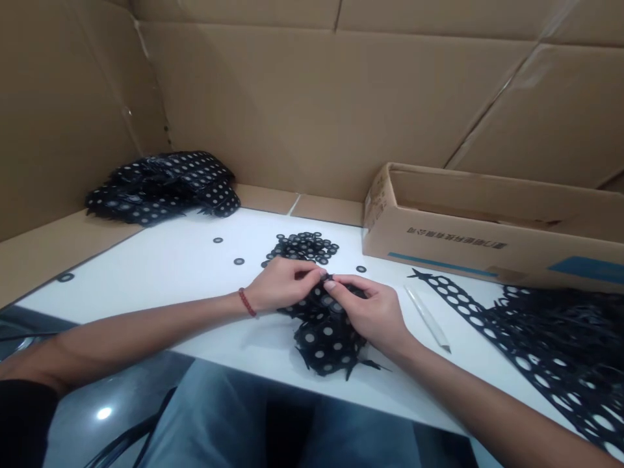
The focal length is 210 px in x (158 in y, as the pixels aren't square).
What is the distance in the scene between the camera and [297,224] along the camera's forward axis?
0.505 meters

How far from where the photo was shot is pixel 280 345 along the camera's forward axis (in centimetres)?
25.7

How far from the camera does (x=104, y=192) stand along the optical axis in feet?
1.186

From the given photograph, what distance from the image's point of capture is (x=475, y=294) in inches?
15.62

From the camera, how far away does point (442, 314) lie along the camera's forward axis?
0.345m

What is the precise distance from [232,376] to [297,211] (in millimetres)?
484

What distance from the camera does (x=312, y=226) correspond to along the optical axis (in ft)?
1.662

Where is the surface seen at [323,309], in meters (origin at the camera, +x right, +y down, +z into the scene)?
(0.013, 0.126, 0.263)

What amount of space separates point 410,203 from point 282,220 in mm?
373

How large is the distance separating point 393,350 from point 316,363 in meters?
0.085

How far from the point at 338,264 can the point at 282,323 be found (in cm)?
17.3

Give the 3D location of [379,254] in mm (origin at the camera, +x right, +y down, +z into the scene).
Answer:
(134, 54, 433)

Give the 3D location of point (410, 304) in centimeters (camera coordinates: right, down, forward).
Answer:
(15.5, 15.0, 35.0)

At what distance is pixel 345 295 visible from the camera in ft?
0.818

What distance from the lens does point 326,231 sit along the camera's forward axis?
49.8 cm

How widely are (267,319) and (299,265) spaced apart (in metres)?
0.119

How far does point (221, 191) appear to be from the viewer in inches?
18.08

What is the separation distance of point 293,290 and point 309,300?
39 millimetres
